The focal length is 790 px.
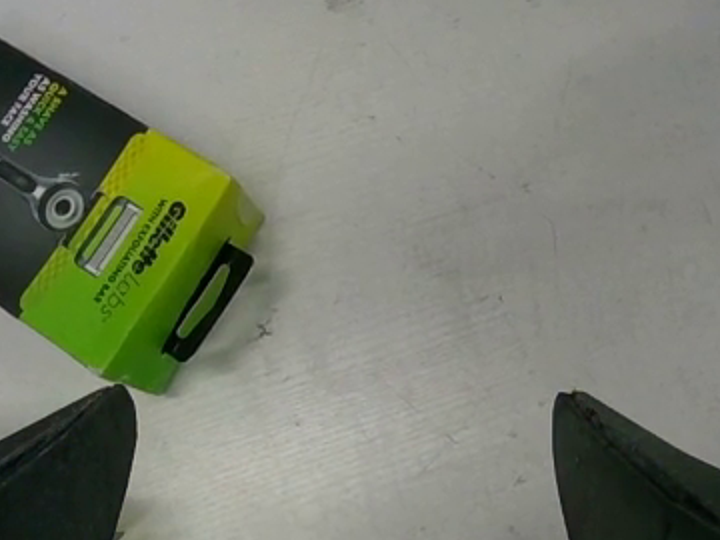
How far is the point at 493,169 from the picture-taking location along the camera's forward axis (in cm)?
36.6

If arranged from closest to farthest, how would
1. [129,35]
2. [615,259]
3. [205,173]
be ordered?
[205,173] → [615,259] → [129,35]

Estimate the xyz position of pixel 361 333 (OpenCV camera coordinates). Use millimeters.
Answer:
(1, 29, 354)

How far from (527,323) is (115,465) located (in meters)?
0.24

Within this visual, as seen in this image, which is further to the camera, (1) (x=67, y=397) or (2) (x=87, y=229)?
(1) (x=67, y=397)

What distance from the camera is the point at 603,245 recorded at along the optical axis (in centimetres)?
35.0

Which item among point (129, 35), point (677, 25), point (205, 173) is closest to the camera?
point (205, 173)

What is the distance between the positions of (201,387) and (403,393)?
9.2cm

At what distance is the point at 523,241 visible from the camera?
355 millimetres

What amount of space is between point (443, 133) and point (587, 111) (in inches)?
2.65

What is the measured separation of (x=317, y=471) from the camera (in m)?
0.34

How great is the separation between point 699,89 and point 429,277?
15.2 centimetres

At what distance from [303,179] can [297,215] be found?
18 mm

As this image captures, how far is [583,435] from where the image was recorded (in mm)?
127

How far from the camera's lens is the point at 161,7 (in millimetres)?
413

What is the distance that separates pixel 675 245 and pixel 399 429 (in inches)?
5.76

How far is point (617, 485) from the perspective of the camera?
0.360 ft

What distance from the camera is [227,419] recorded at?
0.35 meters

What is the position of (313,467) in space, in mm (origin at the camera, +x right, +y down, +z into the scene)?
(-20, 87, 341)

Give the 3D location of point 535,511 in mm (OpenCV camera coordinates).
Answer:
(74, 101, 324)

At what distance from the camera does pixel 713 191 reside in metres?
0.35

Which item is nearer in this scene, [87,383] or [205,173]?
[205,173]
